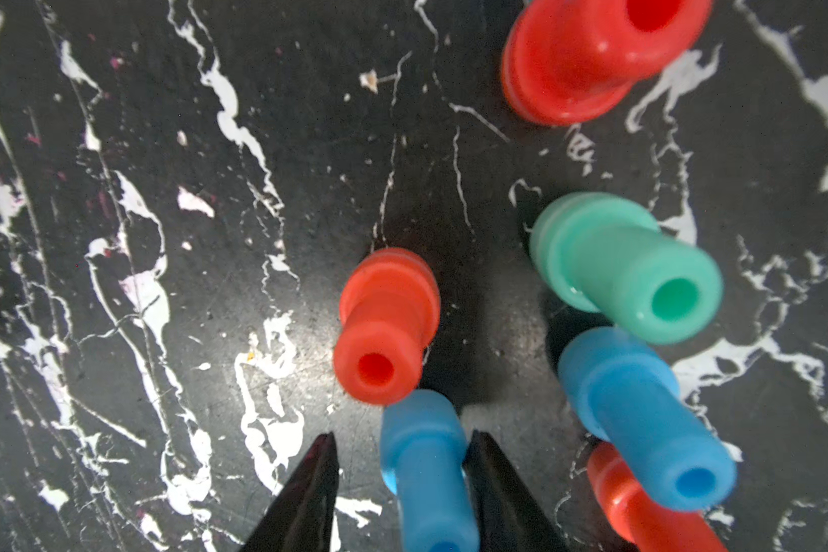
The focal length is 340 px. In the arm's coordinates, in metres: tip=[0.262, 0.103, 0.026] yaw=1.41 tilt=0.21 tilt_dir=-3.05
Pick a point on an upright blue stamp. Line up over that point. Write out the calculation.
Upright blue stamp: pixel (425, 475)
Going straight down, the gripper lands at: (408, 451)
Error right in the picture ~ 0.005 m
Error up in the picture ~ 0.006 m, ignoring height (the point only appears below the landing spot because of the viewpoint)
Picture right, in the arm's axes = (cos(yaw), sin(yaw)) = (cos(1.41), sin(1.41)) = (0.160, 0.987)
Picture up, in the arm's axes = (-sin(yaw), cos(yaw)) = (-0.987, 0.160)
Move = error right * picture right + error up * picture up = 0.005 * (0.160, 0.987) + 0.006 * (-0.987, 0.160) = (-0.005, 0.006) m
Goal = tip + move = (0.262, 0.103) + (-0.005, 0.006) = (0.257, 0.109) m
Length of the move = sqrt((-0.005)**2 + 0.006**2) = 0.008 m
Already lined up (within 0.02 m)? 0.008 < 0.02, so yes
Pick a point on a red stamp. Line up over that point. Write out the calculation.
Red stamp: pixel (386, 328)
Going straight down, the gripper lands at: (408, 451)
Error right in the picture ~ -0.003 m
Error up in the picture ~ 0.045 m
Picture right, in the arm's axes = (cos(yaw), sin(yaw)) = (cos(1.41), sin(1.41)) = (0.160, 0.987)
Picture up, in the arm's axes = (-sin(yaw), cos(yaw)) = (-0.987, 0.160)
Move = error right * picture right + error up * picture up = -0.003 * (0.160, 0.987) + 0.045 * (-0.987, 0.160) = (-0.045, 0.004) m
Goal = tip + move = (0.262, 0.103) + (-0.045, 0.004) = (0.217, 0.107) m
Length of the move = sqrt((-0.045)**2 + 0.004**2) = 0.045 m
Already lined up (within 0.02 m)? 0.045 >= 0.02, so no
